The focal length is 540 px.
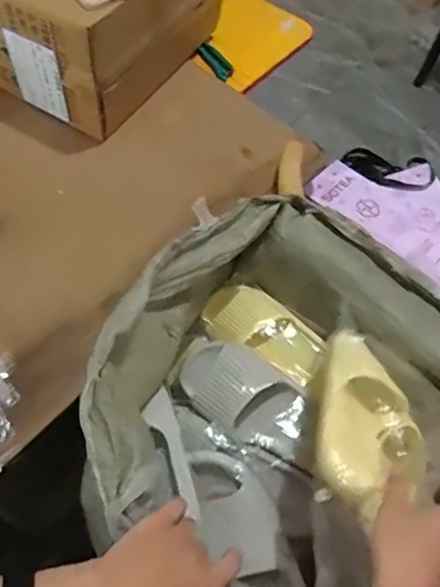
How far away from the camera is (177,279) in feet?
2.406

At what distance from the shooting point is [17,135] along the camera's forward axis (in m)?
0.910

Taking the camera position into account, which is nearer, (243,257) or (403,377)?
(403,377)

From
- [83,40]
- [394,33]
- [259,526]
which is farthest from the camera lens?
[394,33]

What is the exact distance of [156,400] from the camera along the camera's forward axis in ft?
2.477

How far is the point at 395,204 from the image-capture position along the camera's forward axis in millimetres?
1021

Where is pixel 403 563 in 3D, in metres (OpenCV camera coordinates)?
(0.136, 0.199, 0.441)

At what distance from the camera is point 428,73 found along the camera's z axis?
1862 millimetres

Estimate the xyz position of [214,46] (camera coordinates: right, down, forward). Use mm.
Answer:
(-11, -514, 1081)

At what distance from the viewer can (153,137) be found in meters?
0.929

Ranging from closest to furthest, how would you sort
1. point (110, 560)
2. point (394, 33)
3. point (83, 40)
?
point (110, 560), point (83, 40), point (394, 33)

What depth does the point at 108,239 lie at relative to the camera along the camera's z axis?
864 mm

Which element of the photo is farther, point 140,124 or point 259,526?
point 140,124

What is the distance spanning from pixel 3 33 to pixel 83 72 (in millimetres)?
139

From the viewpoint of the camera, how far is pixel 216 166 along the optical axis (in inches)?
36.91

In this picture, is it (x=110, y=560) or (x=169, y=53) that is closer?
(x=110, y=560)

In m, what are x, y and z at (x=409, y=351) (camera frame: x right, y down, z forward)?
(0.244, 0.073, 0.735)

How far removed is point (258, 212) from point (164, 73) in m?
0.383

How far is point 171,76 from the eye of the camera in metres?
0.989

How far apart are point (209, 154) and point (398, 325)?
1.422ft

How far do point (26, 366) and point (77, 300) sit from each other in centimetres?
11.8

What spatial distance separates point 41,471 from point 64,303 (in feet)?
0.760

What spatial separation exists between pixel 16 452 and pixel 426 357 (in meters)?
0.534
